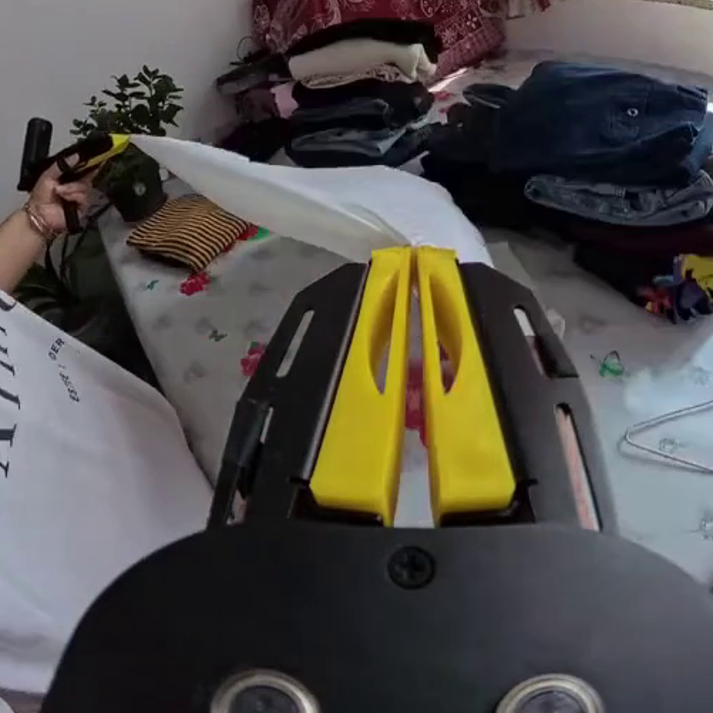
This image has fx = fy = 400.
quick q: the surface at column 595, row 316 under 1 m from the cam? Return a boolean.
true
Estimate the real-world distance between the surface at column 419, row 41 and the surface at column 296, row 30. Give it in m. Roughly is fine.
about 0.58 m
What's the distance to the surface at column 175, row 319 from the camera position? Give it in m. Roughly is fine.
about 0.71 m
What is the depth separation between the surface at column 518, row 423 and the surface at column 571, row 88, the farther of the two? Give it in m. Roughly is fine.
about 0.35 m
What is the distance between the camera and the surface at column 419, row 41? Give it in m. Roughly is fine.
about 0.64 m
Give me the depth of the surface at column 98, row 238. Give it in m. Roughly is fine.
about 1.17 m
